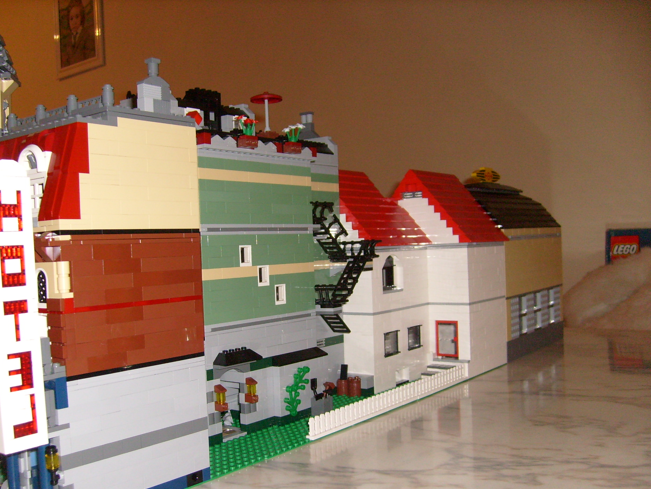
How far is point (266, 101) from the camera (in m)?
0.724
